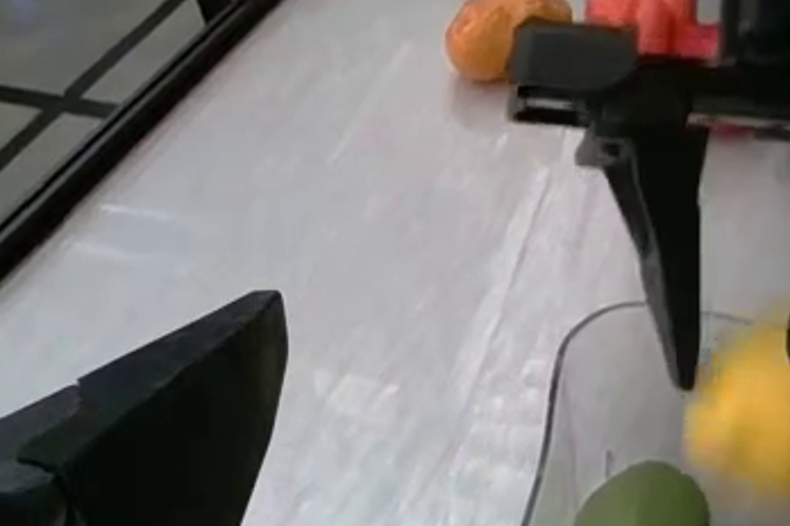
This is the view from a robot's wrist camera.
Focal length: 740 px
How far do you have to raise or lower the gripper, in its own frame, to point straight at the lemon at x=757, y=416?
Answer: down 65 mm
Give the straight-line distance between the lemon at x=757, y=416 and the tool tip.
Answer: 115 mm
